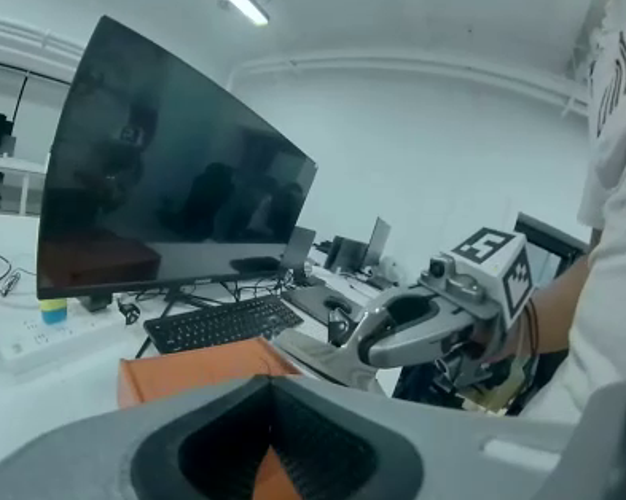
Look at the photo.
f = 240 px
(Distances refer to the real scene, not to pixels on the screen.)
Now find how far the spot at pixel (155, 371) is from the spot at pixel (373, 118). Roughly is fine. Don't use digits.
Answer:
three hundred one centimetres
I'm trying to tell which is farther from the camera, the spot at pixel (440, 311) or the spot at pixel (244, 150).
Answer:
the spot at pixel (244, 150)
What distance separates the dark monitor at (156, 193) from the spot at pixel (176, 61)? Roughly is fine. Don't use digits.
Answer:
twenty centimetres
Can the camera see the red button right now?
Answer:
no
